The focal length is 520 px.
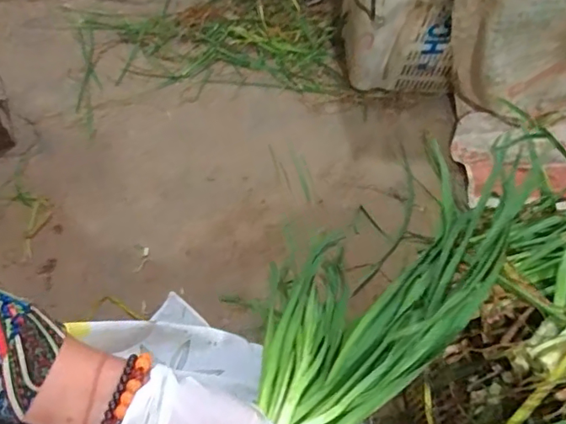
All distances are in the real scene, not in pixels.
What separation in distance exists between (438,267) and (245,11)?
113.6 cm

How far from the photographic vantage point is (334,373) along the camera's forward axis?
1.344ft

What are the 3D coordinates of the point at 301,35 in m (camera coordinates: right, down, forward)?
(0.044, -0.486, 1.406)

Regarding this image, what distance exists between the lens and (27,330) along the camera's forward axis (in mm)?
311

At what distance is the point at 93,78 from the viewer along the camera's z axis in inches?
50.82

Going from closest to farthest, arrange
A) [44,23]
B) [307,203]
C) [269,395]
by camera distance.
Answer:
[269,395], [307,203], [44,23]

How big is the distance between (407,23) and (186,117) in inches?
20.86

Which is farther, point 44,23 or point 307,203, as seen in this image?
point 44,23

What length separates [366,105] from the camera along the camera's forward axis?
1.279 meters

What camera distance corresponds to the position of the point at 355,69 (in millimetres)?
1222

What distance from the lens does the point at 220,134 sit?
116.1 cm

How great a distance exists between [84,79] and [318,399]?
3.776 feet

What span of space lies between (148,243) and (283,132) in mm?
393

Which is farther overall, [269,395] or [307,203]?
[307,203]

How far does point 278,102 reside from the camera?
1.222 m

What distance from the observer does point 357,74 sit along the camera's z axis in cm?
123.2

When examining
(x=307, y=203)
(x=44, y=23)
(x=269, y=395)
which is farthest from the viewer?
(x=44, y=23)

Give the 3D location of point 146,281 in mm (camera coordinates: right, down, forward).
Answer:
(-269, 132, 988)

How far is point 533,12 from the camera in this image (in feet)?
3.260

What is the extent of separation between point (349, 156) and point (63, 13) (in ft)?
3.055

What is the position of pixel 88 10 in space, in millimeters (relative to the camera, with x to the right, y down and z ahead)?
(-579, -600, 1457)

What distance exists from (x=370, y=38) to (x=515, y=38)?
281 millimetres
